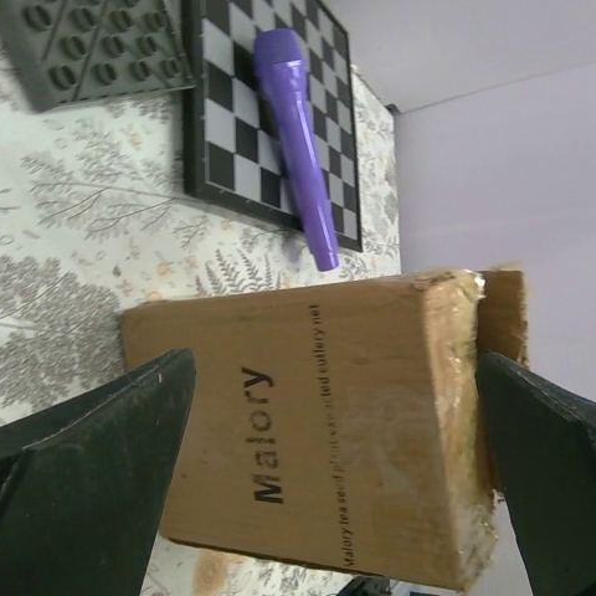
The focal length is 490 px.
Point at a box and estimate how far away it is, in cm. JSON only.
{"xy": [334, 453], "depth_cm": 25.2}
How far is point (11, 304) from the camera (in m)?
0.268
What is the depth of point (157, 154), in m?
0.371
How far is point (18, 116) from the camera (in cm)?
27.8
